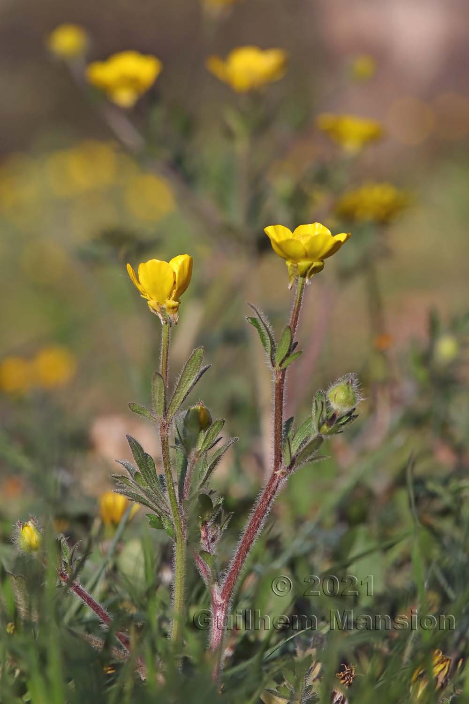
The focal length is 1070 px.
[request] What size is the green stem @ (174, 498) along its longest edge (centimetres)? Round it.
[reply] Approximately 8 centimetres.
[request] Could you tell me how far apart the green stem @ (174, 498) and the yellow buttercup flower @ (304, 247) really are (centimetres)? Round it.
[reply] Approximately 7 centimetres.
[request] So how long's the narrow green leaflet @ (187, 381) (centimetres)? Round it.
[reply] Approximately 2 centimetres.
